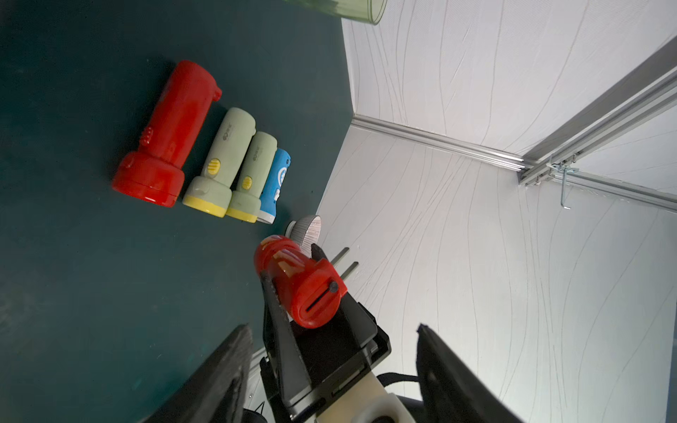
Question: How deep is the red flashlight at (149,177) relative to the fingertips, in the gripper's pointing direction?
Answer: 11.6 cm

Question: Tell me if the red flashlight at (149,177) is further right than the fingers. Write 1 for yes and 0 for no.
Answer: 0

